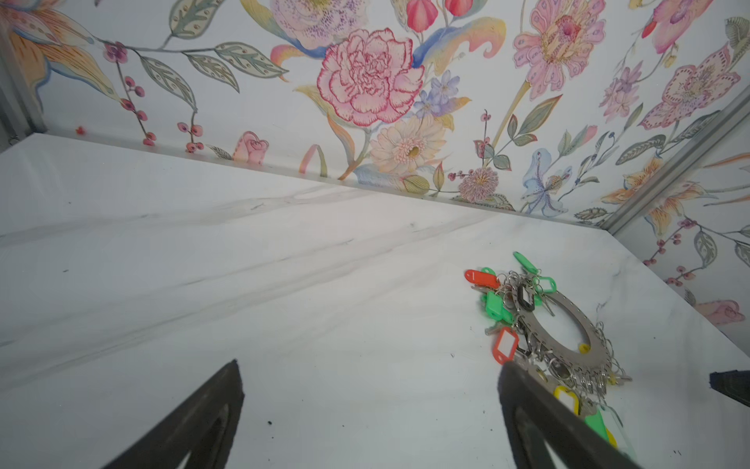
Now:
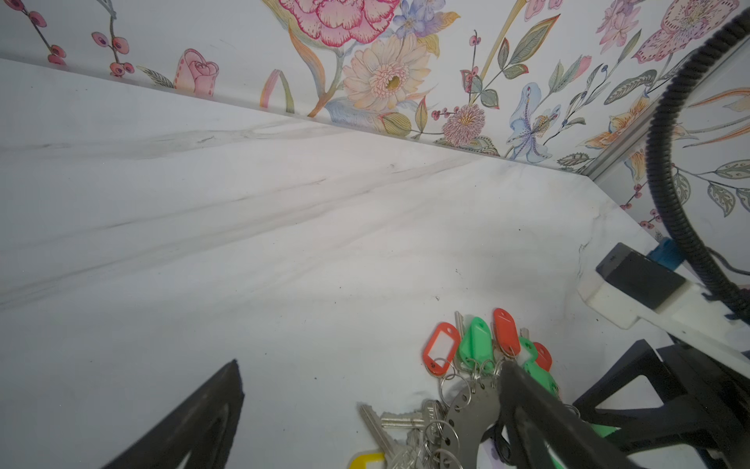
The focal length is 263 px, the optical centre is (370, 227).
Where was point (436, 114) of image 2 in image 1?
[452, 176]
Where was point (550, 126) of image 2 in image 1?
[563, 184]
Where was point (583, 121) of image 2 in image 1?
[596, 179]
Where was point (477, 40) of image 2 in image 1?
[487, 117]
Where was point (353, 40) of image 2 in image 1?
[379, 121]
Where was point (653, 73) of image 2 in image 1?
[662, 137]
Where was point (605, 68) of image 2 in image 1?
[612, 135]
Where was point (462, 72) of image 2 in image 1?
[475, 141]
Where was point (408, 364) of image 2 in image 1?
[428, 420]
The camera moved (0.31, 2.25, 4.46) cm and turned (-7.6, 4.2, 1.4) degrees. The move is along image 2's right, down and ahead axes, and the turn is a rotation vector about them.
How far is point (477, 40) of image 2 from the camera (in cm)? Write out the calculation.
In image 1: (487, 117)
Lens distortion: small, but non-square pixels can throw off triangulation
Depth ≈ 41.2 cm
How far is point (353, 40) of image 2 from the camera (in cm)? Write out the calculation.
In image 1: (379, 121)
Lens distortion: small, but non-square pixels can throw off triangulation
Depth ≈ 37.1 cm
